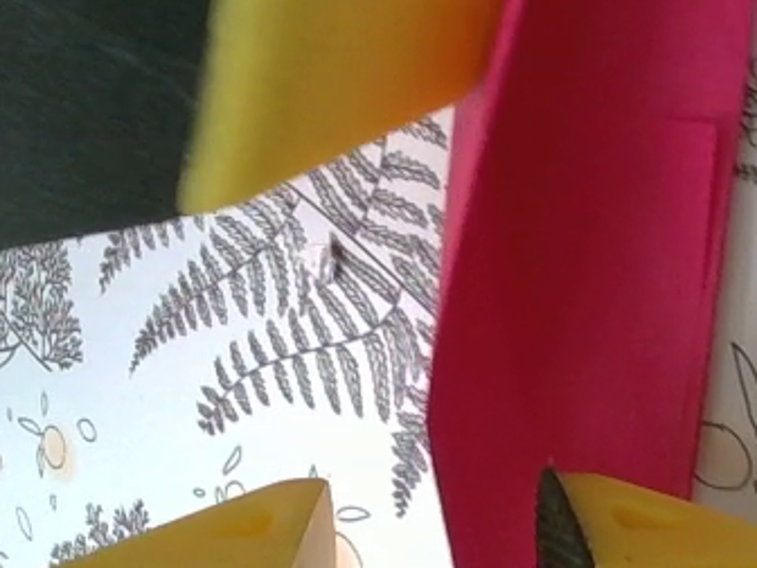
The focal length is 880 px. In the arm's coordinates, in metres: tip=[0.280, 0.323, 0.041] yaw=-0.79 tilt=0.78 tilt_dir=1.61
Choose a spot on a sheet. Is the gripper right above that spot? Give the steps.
Sheet: pixel (627, 93)
Spot straight below the gripper: (552, 462)
Offset right in the picture ~ 0.011 m
Offset up in the picture ~ 0.047 m
Picture right, in the arm's axes = (cos(yaw), sin(yaw)) = (cos(-0.79), sin(-0.79)) = (0.704, -0.710)
Picture up, in the arm's axes = (-sin(yaw), cos(yaw)) = (0.710, 0.704)
Move = offset right * picture right + offset up * picture up = 0.011 * (0.704, -0.710) + 0.047 * (0.710, 0.704) = (0.041, 0.025) m
New position = tip + move = (0.280, 0.323) + (0.041, 0.025) = (0.321, 0.348) m
Distance to move = sqrt(0.041**2 + 0.025**2) = 0.048 m
Lined up (within 0.02 m)? 0.048 >= 0.02, so no
